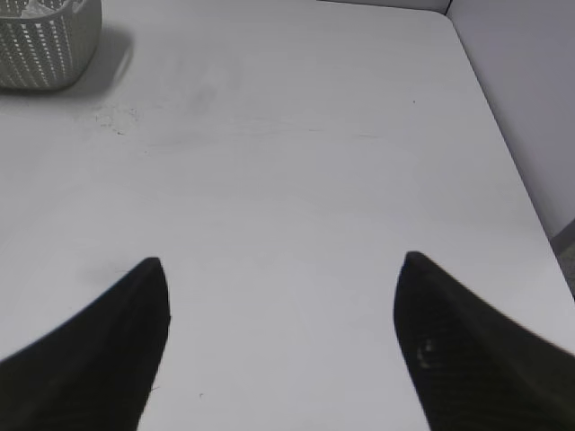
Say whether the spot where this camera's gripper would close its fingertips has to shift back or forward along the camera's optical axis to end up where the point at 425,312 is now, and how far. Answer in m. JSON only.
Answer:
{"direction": "back", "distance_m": 0.020}

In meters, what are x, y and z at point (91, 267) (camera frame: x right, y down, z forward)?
(-0.149, 0.051, 0.333)

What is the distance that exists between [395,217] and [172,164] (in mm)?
209

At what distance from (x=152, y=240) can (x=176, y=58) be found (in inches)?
10.08

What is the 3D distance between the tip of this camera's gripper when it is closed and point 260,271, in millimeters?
227

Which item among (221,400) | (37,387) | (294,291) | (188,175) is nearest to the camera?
(37,387)

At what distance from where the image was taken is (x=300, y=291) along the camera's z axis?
1.104 ft

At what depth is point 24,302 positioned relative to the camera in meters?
0.310

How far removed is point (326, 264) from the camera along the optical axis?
355 millimetres

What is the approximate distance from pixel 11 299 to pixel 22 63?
0.751 feet

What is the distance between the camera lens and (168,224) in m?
0.365

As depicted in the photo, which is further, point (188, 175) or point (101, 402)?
point (188, 175)

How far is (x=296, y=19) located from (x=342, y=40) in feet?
0.244

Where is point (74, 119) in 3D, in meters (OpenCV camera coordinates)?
(-0.211, -0.078, 0.434)

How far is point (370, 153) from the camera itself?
1.460 feet

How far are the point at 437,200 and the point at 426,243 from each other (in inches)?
2.13

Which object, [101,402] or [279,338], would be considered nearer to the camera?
[101,402]

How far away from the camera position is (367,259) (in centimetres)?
36.1

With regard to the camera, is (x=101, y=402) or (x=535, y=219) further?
(x=535, y=219)

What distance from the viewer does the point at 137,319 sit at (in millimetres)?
97

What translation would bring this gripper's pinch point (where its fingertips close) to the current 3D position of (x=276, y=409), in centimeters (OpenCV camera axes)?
(-0.7, 10.7, 15.9)

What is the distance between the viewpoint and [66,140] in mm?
415

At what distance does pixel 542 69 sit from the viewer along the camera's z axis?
1.473 ft

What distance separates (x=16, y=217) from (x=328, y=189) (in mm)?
261

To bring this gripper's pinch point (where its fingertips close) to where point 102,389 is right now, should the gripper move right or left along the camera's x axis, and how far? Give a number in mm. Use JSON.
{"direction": "left", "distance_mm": 33}

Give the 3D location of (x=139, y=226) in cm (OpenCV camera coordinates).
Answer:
(-12.2, 2.2, 36.1)

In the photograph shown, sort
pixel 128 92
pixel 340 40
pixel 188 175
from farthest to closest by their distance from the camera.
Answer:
pixel 340 40
pixel 128 92
pixel 188 175
